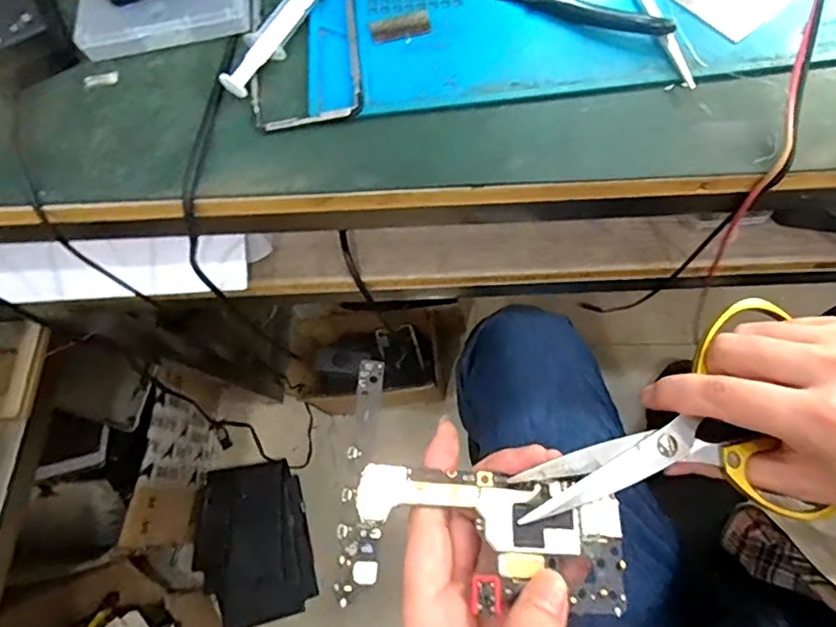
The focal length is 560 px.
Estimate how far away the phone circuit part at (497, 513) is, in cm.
24.3
